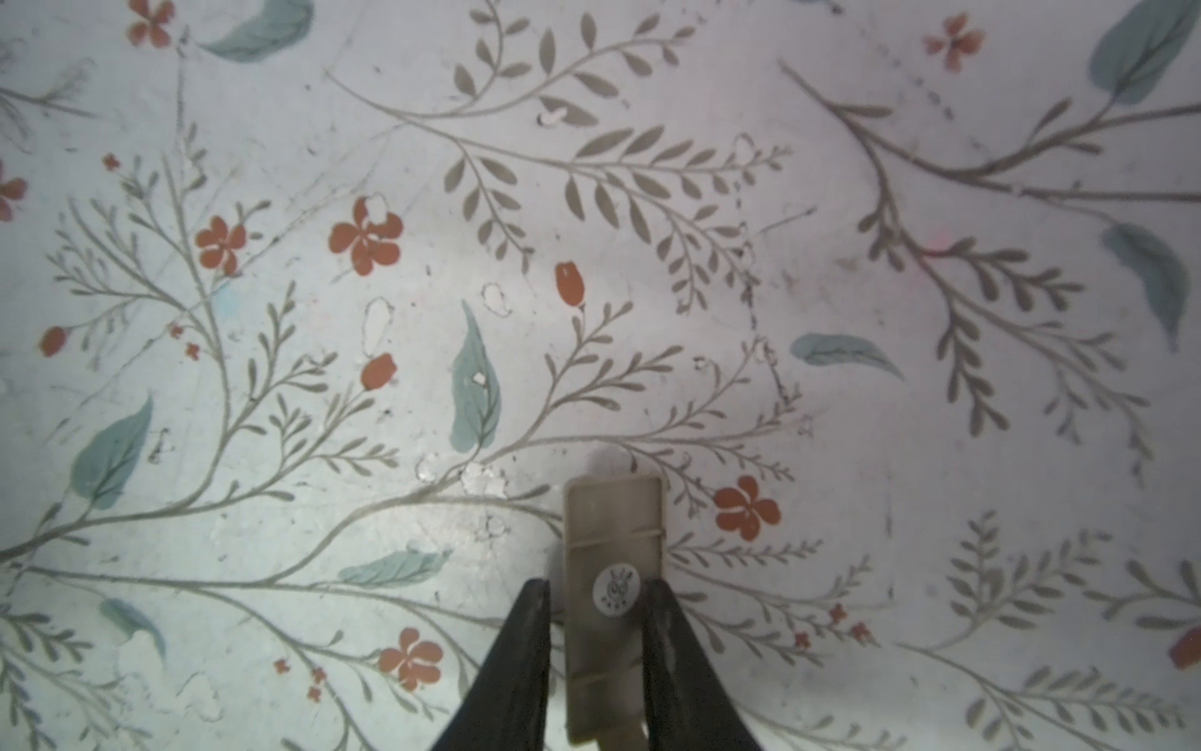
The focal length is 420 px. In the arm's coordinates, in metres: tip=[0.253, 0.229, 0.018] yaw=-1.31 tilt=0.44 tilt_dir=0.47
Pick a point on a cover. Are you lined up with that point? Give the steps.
Cover: at (614, 521)
Going straight down, the gripper lands at: (591, 604)
Gap right in the image: about 0.006 m
Gap up in the image: about 0.017 m
Image right, in the arm's axes = (cos(yaw), sin(yaw)) = (cos(-1.31), sin(-1.31)) = (0.258, -0.966)
Image up, in the arm's axes = (-sin(yaw), cos(yaw)) = (0.966, 0.258)
Move = gap right * image right + gap up * image up = 0.006 * (0.258, -0.966) + 0.017 * (0.966, 0.258) = (0.018, -0.001) m
Goal = tip + move = (0.253, 0.229) + (0.018, -0.001) = (0.271, 0.228) m
Distance to move = sqrt(0.018^2 + (-0.001)^2) = 0.018 m
Lined up (within 0.02 m)? 0.018 < 0.02, so yes
